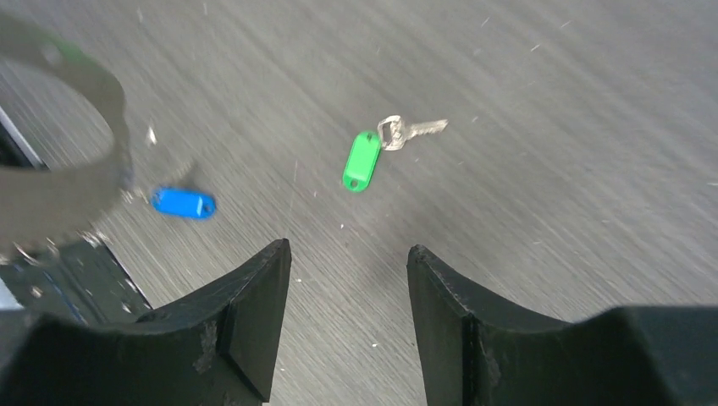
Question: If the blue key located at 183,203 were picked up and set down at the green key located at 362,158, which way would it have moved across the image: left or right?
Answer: right

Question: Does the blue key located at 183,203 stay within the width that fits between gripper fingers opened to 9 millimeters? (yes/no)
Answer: no

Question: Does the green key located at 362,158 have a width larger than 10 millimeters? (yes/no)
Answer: yes

